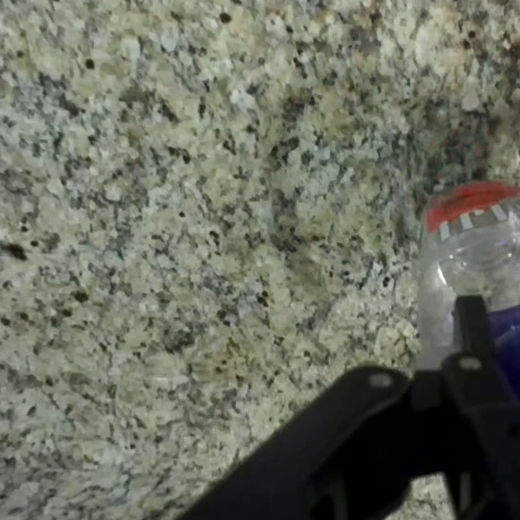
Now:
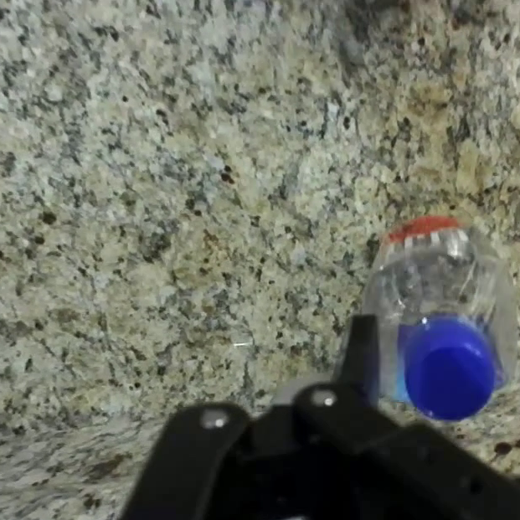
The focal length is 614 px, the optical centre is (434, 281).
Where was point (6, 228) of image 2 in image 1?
[36, 295]
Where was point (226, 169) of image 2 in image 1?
[263, 294]
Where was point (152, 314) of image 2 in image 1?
[162, 394]
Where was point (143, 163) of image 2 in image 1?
[185, 272]
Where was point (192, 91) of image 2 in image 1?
[248, 223]
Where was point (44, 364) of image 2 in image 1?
[47, 413]
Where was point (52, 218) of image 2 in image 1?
[84, 297]
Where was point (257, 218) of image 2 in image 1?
[281, 338]
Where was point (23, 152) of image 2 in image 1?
[68, 236]
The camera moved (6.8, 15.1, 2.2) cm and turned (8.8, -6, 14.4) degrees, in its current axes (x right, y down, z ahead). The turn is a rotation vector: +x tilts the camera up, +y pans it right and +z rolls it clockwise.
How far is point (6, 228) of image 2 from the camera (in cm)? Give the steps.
Match in image 1: (36, 295)
Lens distortion: small
Without the rotation = (36, 295) rotated by (-8.8, 6, -14.4) degrees = (139, 474)
Parallax in y = 474 - 228 = 246 px
Pixels from centre = 474 - 281 = 193 px
Depth = (focal length × move down - pixels from centre × move ahead) / parallax = (614 × 15.1 - 193 × 2.2) / 246 = (9271.4 - 424.6) / 246 = 8846.8 / 246 = 36.0 cm
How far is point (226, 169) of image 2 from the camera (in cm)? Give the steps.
Match in image 1: (263, 294)
Lens distortion: small
Without the rotation = (263, 294) rotated by (-8.8, 6, -14.4) degrees = (348, 421)
Parallax in y = 421 - 169 = 252 px
Pixels from centre = 421 - 281 = 140 px
Depth = (focal length × move down - pixels from centre × move ahead) / parallax = (614 × 15.1 - 140 × 2.2) / 252 = (9271.4 - 308) / 252 = 8963.4 / 252 = 35.6 cm
